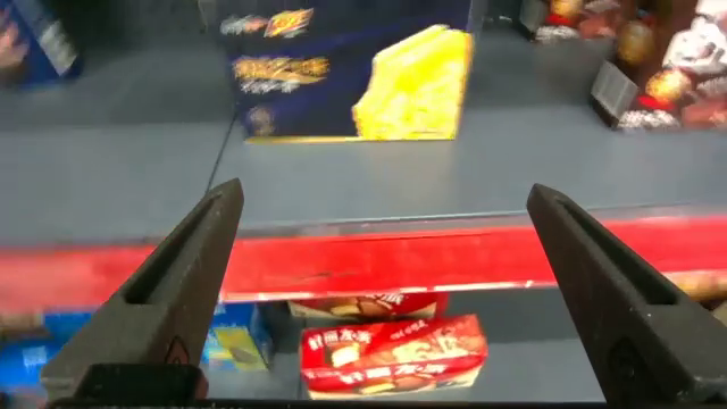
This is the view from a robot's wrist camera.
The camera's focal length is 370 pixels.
I'd like to know the distance between the surface at [557, 359] and the surface at [419, 240].
=> Estimated: 0.512m.
Roughly how much farther back than the surface at [419, 240] is the surface at [411, 350]?
=> The surface at [411, 350] sits 0.265m further back.
Less than 0.4m from the camera: is that where the surface at [303, 44] is? (Y/N)
=> Y.
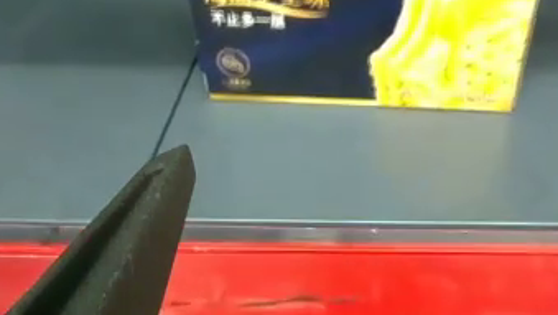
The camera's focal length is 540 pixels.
I'd like to know the distance between the surface at [336, 111] and the surface at [321, 208].
=> Estimated: 0.072m.
Less than 0.1m from the camera: is that where the surface at [237, 211] is? (Y/N)
=> N.
